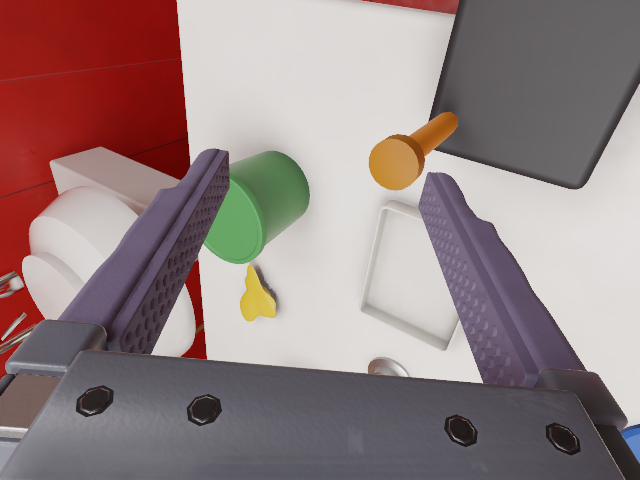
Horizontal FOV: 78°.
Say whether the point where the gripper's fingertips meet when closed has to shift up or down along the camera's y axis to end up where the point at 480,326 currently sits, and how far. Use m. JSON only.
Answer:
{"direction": "down", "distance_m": 0.048}

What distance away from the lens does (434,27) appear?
348mm

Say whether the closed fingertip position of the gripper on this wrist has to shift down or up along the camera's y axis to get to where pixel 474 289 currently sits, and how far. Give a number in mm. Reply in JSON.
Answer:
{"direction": "down", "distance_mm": 39}

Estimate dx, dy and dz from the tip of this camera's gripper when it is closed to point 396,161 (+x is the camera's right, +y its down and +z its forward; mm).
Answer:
(36, -15, 37)

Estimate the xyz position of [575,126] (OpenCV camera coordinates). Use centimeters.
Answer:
(16.7, -7.4, 25.9)

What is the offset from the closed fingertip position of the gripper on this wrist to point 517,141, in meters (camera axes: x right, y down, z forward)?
(0.137, -0.044, 0.115)

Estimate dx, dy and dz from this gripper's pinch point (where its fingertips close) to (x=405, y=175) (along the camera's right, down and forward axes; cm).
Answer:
(4.1, -0.8, 3.9)

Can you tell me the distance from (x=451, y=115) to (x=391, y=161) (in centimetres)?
10.1

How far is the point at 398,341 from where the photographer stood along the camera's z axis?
535 millimetres

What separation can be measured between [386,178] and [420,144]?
1.23 inches

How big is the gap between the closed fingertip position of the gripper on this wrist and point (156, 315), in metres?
0.094

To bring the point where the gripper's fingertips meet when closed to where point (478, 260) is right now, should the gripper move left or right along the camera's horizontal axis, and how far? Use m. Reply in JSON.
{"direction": "right", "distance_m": 0.042}

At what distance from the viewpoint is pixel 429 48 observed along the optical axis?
1.173 ft

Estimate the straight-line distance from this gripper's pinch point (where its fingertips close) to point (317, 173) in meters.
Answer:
0.321

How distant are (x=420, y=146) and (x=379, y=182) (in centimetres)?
2.8

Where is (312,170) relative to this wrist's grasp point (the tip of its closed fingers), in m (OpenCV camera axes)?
(-0.012, -0.060, 0.318)

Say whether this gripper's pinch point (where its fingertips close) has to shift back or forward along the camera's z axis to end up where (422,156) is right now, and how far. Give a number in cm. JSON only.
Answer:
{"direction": "forward", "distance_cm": 3.9}

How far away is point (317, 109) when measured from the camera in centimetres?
44.4

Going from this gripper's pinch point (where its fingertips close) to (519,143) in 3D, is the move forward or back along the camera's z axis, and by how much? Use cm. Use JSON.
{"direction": "forward", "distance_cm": 11.5}

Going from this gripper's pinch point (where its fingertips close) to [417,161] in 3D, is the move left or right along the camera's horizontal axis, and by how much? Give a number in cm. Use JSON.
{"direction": "right", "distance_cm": 4.6}
